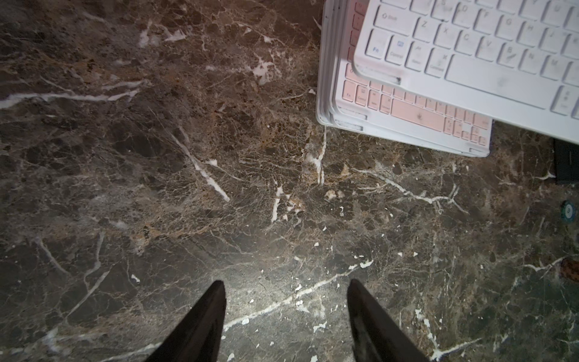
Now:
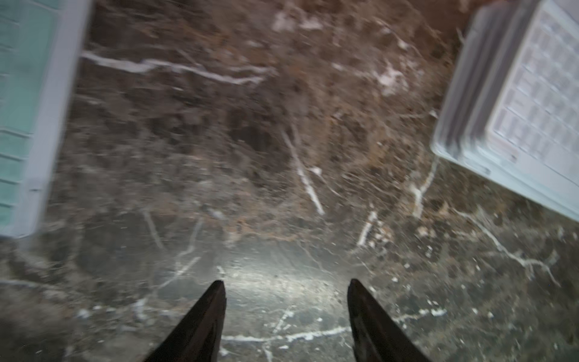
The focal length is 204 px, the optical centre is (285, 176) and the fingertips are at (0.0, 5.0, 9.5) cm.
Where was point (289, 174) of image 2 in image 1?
[187, 171]
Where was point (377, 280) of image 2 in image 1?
[299, 249]
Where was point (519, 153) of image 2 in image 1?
[369, 112]
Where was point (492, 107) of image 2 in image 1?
[337, 80]
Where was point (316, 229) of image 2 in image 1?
[226, 216]
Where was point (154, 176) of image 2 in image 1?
[41, 203]
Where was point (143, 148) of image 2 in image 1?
[23, 178]
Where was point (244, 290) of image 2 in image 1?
[165, 292]
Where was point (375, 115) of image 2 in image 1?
[258, 102]
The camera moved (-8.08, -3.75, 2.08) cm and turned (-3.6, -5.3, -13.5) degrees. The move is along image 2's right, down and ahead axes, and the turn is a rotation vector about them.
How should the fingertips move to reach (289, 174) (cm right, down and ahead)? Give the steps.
Same point in image 1: (187, 171)
Lens distortion: small
Without the rotation = (187, 171) rotated by (3.6, 5.3, 13.5) degrees = (214, 139)
Shift in x = 214 - 289 = -75 px
Pixels from centre = 214 - 285 = -71 px
Depth = (focal length * move right - pixels from centre * move ahead) / shift = (204 * (-8.08) - (-71) * 2.08) / (-75) = (-1648.32 - (-147.68)) / (-75) = -1500.64 / (-75) = 20.0 cm
Right of the camera = (x - centre x) * depth / focal length = (289 - 285) * 20.0 / 204 = 0.4 cm
Down from the camera = (y - centre y) * depth / focal length = (174 - 176) * 20.0 / 204 = -0.2 cm
Offset = (right, down, depth) - fingertips = (0.4, -0.2, 20.0) - (0.0, 5.0, 9.5) = (0.4, -5.2, 10.5) cm
If I closed now, would that point be between the fingertips? no
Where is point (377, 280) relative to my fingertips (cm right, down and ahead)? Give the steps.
Same point in image 1: (299, 249)
Lens distortion: small
Without the rotation = (299, 249) rotated by (3.6, 5.3, 13.5) degrees = (302, 239)
Shift in x = 302 - 377 = -75 px
Pixels from centre = 302 - 285 = 17 px
Depth = (focal length * move right - pixels from centre * move ahead) / shift = (204 * (-8.08) - 17 * 2.08) / (-75) = (-1648.32 - 35.36) / (-75) = -1683.68 / (-75) = 22.4 cm
Right of the camera: about 10.2 cm
Down from the camera: about 10.8 cm
Offset = (right, down, depth) - fingertips = (10.2, 10.8, 22.4) - (0.0, 5.0, 9.5) = (10.2, 5.8, 12.9) cm
If I closed now, would that point be between the fingertips? no
